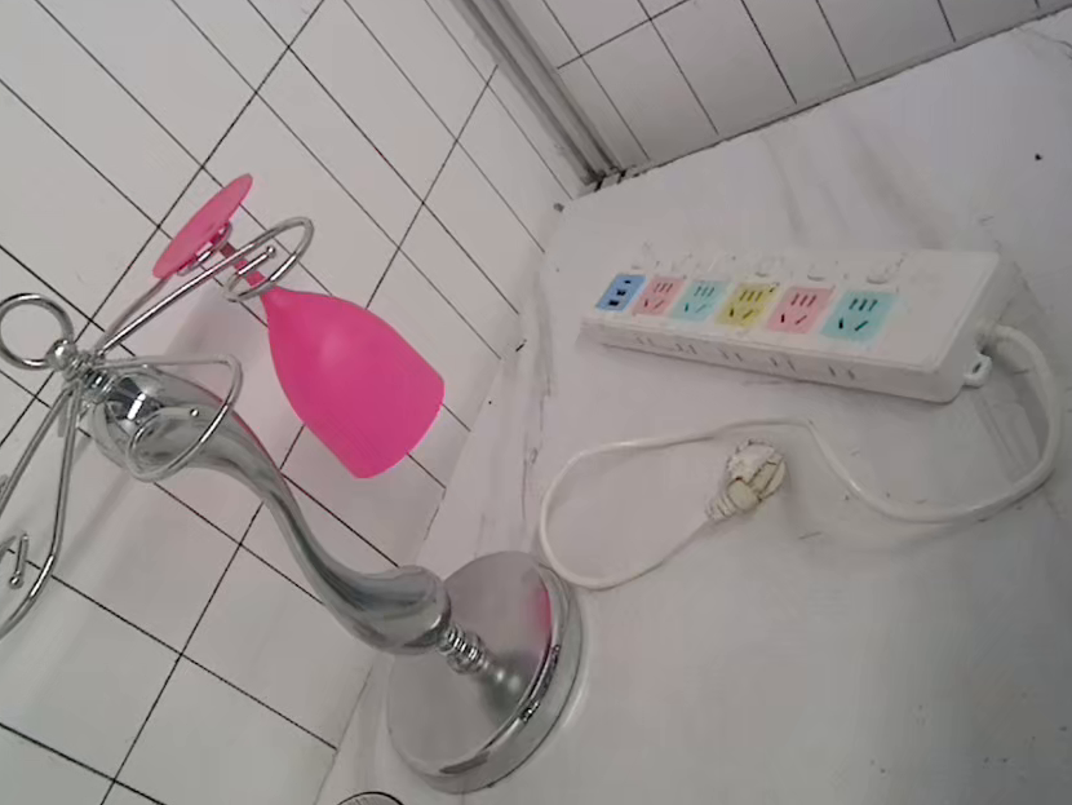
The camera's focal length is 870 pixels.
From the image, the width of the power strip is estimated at 0.08 m.
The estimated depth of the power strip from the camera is 0.50 m.
